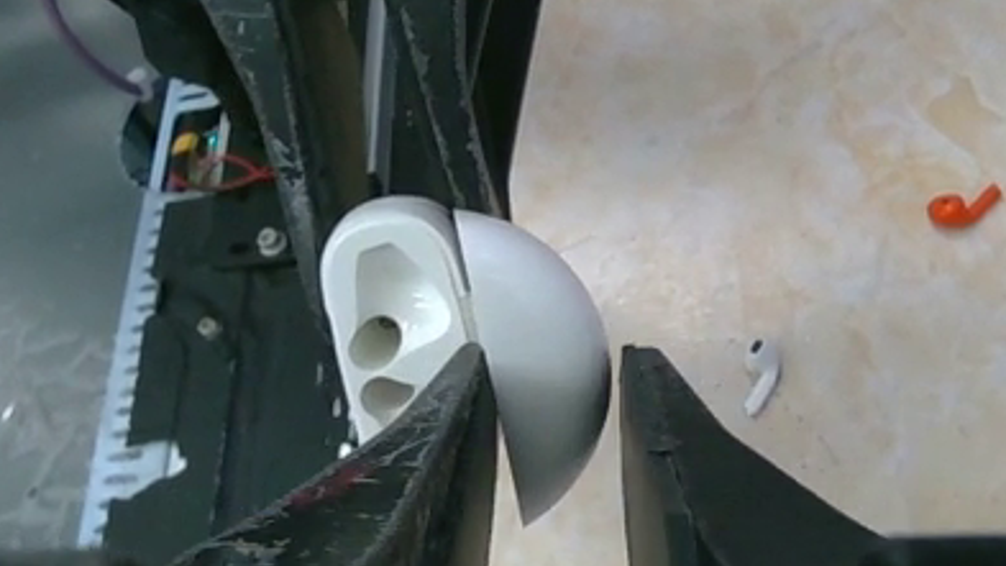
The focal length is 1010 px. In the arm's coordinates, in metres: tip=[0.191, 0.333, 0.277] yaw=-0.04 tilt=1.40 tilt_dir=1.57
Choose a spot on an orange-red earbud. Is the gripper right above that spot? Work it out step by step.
Orange-red earbud: at (945, 211)
Going straight down, the gripper lands at: (566, 367)
Offset right in the image: about 0.116 m
Offset up in the image: about 0.166 m
Image right, in the arm's axes = (cos(yaw), sin(yaw)) = (cos(-0.04), sin(-0.04)) = (0.999, -0.040)
Image up, in the arm's axes = (-sin(yaw), cos(yaw)) = (0.040, 0.999)
Move = offset right * image right + offset up * image up = 0.116 * (0.999, -0.040) + 0.166 * (0.040, 0.999) = (0.123, 0.161) m
Target = tip + move = (0.191, 0.333) + (0.123, 0.161) = (0.314, 0.494) m
Distance to move = sqrt(0.123^2 + 0.161^2) = 0.203 m
Lined up (within 0.02 m)? 0.203 >= 0.02, so no
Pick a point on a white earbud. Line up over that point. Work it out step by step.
White earbud: at (758, 357)
Going straight down, the gripper lands at: (566, 367)
Offset right in the image: about 0.032 m
Offset up in the image: about 0.106 m
Image right, in the arm's axes = (cos(yaw), sin(yaw)) = (cos(-0.04), sin(-0.04)) = (0.999, -0.040)
Image up, in the arm's axes = (-sin(yaw), cos(yaw)) = (0.040, 0.999)
Move = offset right * image right + offset up * image up = 0.032 * (0.999, -0.040) + 0.106 * (0.040, 0.999) = (0.036, 0.105) m
Target = tip + move = (0.191, 0.333) + (0.036, 0.105) = (0.227, 0.438) m
Distance to move = sqrt(0.036^2 + 0.105^2) = 0.111 m
Lined up before the move (within 0.02 m)? 0.111 >= 0.02, so no
